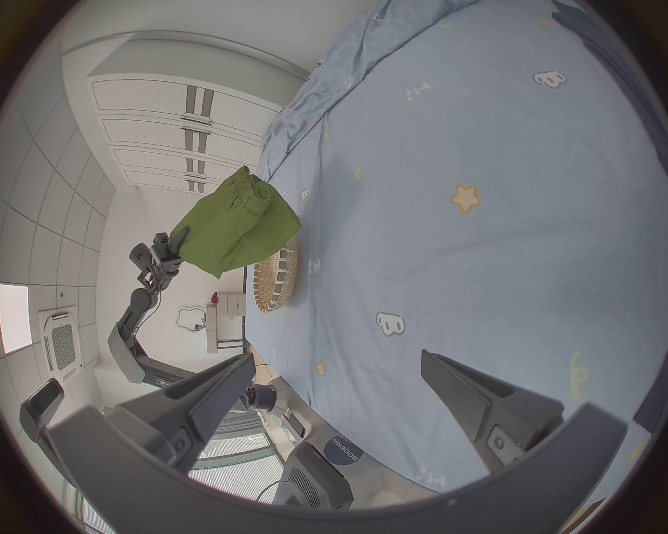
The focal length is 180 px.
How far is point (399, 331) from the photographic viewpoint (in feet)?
0.796

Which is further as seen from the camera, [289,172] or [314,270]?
[289,172]

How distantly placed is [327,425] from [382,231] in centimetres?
44.5

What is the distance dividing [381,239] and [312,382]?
0.376 metres

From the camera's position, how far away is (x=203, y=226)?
312 millimetres

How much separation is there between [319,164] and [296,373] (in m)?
0.606

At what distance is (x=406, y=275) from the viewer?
0.798ft

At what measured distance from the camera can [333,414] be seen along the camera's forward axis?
33.1 cm

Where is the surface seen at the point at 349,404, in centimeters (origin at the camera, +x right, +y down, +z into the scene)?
(3.1, 26.5, 29.8)

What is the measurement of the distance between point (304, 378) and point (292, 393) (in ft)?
0.329

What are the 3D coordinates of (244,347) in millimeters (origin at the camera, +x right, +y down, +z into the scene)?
(-1723, 1536, 3099)

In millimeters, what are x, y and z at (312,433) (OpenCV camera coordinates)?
(-51, 408, 345)

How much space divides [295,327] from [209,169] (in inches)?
74.01

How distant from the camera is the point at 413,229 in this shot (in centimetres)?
23.9

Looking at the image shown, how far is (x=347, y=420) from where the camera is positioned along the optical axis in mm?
297

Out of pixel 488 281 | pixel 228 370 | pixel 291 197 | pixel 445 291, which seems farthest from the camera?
pixel 291 197

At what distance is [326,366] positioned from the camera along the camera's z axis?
0.368 m

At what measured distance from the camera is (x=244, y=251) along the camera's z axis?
1.159ft

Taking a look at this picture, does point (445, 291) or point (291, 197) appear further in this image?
point (291, 197)

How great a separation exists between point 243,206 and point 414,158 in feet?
1.005

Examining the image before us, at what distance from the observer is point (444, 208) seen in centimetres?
20.4

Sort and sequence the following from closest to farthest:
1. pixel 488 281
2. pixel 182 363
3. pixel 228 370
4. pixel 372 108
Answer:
pixel 228 370 → pixel 488 281 → pixel 372 108 → pixel 182 363
